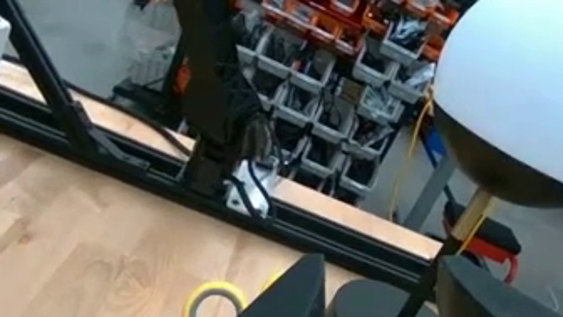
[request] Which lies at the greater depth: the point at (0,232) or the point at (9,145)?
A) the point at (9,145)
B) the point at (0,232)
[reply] A
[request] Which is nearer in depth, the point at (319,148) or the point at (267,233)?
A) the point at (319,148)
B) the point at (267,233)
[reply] B
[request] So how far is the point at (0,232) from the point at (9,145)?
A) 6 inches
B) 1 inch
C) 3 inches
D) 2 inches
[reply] A
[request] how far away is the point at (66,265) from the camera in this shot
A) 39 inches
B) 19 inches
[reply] B
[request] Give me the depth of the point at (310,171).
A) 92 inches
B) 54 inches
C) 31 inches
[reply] A
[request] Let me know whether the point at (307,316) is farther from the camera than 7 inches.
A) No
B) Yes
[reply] A
